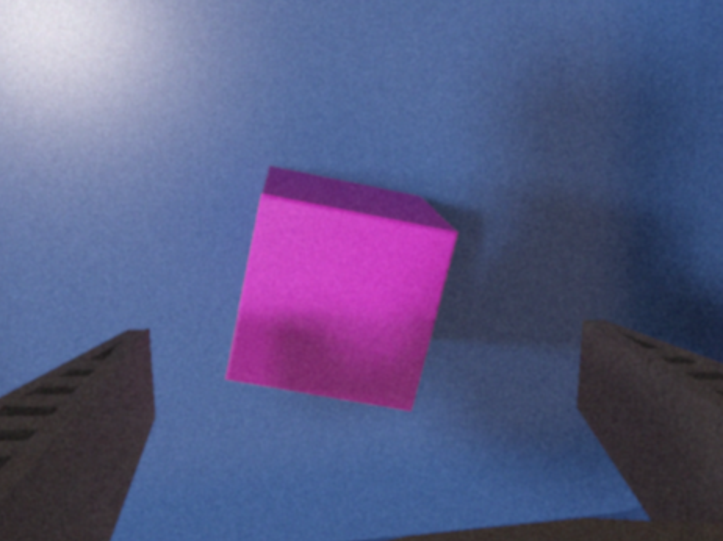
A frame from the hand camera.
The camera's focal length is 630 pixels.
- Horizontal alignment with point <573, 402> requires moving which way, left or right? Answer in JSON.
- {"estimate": "right"}
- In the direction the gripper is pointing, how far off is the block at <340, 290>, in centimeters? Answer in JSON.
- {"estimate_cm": 1.5}
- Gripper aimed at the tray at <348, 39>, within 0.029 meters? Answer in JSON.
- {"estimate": false}
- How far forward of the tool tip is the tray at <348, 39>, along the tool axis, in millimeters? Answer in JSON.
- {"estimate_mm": 57}
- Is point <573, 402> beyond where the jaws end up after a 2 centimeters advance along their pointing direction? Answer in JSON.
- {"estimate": true}
